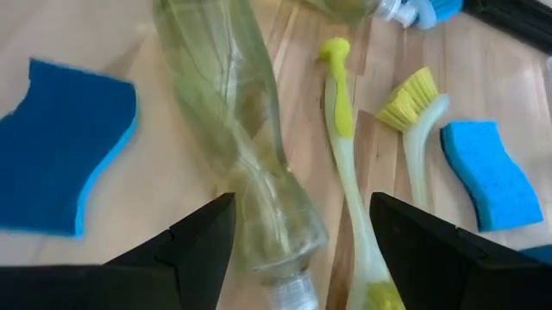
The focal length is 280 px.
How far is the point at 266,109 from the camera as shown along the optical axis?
0.614ft

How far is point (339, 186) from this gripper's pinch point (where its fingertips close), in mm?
122

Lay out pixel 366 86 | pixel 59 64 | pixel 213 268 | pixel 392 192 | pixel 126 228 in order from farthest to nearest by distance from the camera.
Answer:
pixel 366 86 > pixel 392 192 > pixel 59 64 > pixel 126 228 > pixel 213 268

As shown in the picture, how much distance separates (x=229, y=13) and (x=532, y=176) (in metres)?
0.35

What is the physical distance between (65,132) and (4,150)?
0.03 metres

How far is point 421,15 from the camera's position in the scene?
1.027ft

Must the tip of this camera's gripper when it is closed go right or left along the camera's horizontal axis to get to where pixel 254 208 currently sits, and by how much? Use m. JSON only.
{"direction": "left", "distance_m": 0.025}

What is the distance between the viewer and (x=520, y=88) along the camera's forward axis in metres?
0.35

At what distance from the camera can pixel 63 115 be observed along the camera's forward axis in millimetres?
171

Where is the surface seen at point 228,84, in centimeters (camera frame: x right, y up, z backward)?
(-3.4, 4.5, -17.9)

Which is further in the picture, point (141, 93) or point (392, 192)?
point (392, 192)

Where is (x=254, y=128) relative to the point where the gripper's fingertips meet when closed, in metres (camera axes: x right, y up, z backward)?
(-0.027, 0.035, -0.067)

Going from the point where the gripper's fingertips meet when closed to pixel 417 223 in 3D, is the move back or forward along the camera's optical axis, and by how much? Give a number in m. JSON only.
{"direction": "back", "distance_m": 0.032}

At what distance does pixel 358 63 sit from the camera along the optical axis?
0.928ft

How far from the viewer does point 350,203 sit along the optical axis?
0.21 meters

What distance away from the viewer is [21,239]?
0.15 metres

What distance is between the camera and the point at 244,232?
0.464 ft

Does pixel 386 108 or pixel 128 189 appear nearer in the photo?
pixel 128 189

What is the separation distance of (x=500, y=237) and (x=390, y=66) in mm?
195

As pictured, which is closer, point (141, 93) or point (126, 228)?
point (126, 228)

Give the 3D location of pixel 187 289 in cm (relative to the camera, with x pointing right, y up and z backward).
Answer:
(-2.1, -3.0, -6.3)

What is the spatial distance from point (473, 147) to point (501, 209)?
0.06 metres

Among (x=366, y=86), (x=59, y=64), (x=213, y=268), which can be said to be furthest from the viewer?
(x=366, y=86)

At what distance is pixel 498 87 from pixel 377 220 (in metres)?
0.35

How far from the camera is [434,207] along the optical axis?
0.25 meters

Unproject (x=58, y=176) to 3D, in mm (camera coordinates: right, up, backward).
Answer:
(-128, -12, -159)

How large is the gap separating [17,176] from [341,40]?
251mm
